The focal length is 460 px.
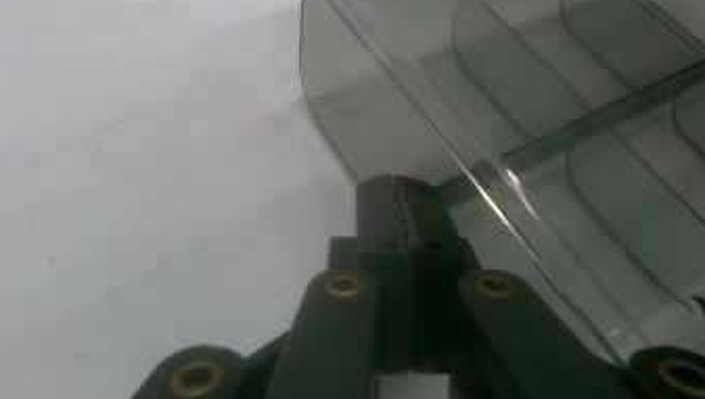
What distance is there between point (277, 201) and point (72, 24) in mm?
98

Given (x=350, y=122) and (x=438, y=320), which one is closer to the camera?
(x=438, y=320)

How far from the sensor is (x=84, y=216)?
4.60 inches

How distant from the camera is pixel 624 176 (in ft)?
0.497

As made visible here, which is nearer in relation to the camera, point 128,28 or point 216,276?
point 216,276

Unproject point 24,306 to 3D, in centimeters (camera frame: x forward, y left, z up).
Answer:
(10.4, 7.5, -2.4)

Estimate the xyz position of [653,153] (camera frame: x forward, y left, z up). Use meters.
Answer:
(0.163, -0.108, 0.017)

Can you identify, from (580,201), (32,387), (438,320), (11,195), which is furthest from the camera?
(580,201)

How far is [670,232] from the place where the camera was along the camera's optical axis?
0.454 ft

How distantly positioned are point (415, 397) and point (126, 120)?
11.1cm

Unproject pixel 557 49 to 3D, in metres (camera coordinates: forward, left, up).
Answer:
(0.184, -0.084, 0.062)

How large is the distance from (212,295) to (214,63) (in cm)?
8.1

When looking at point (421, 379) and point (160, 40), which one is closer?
point (421, 379)

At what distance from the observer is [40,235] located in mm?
113

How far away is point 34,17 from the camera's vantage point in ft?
0.489

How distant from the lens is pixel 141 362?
10.2 centimetres

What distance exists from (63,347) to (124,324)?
0.013m

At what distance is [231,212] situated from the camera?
4.88 inches

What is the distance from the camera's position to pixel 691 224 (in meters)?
0.143

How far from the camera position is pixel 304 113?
146mm

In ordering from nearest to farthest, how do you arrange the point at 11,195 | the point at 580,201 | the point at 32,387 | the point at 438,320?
the point at 438,320 < the point at 32,387 < the point at 11,195 < the point at 580,201

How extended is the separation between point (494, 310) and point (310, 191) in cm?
7.7

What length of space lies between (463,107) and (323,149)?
53 mm
